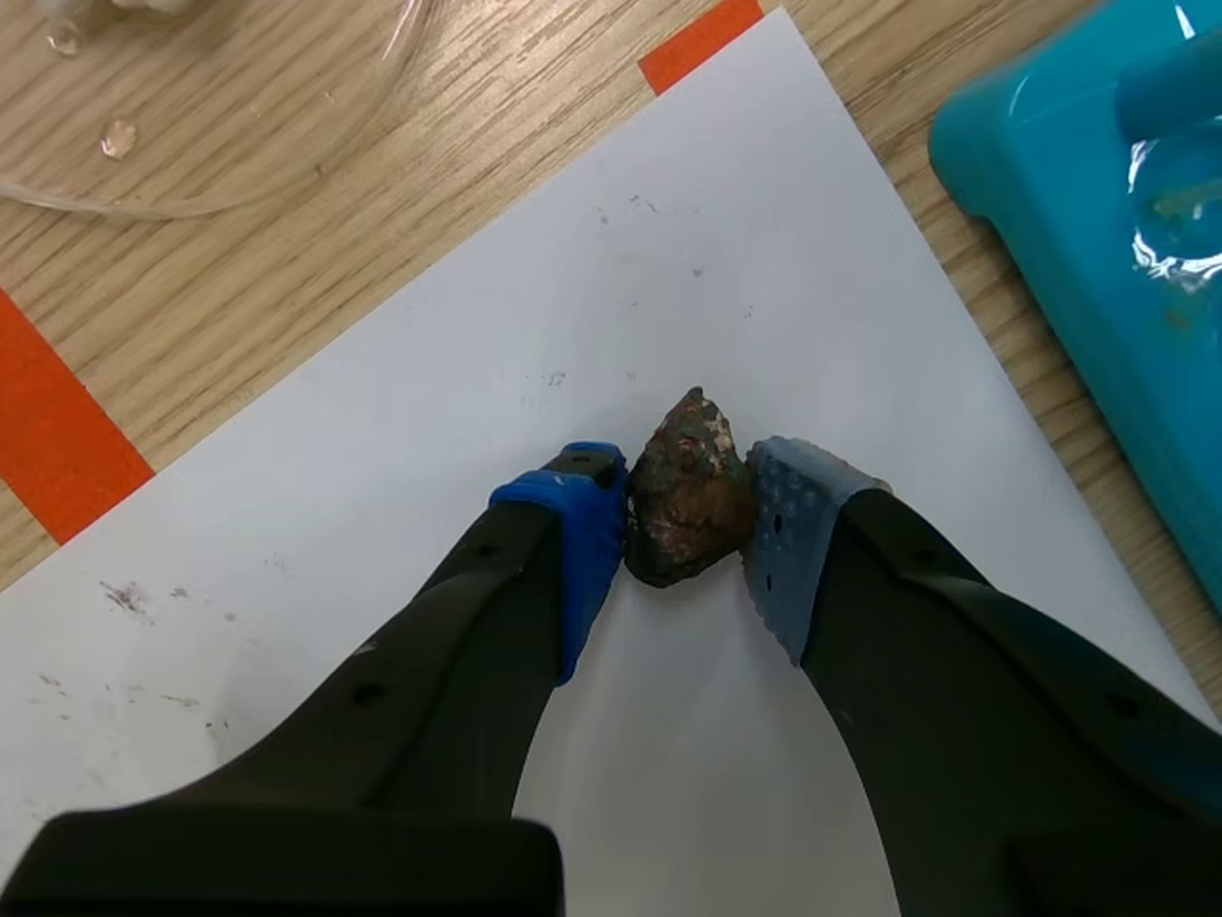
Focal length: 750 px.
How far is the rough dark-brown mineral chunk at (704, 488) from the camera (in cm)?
12.7
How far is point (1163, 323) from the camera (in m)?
0.102
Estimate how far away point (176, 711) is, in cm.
12.2
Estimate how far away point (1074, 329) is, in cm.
10.7
